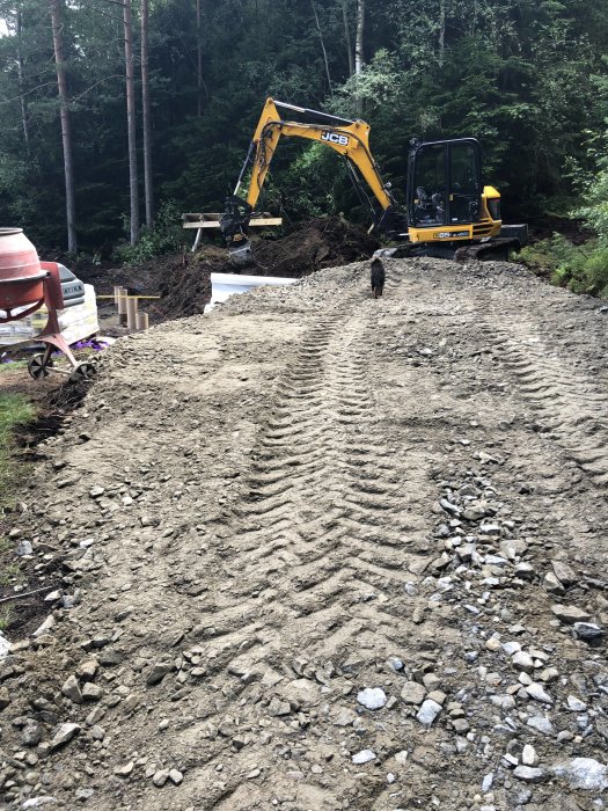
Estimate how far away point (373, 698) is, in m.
2.73
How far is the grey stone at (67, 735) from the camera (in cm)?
277.0
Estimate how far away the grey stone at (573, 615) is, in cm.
314.6
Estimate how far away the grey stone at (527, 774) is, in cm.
239.8
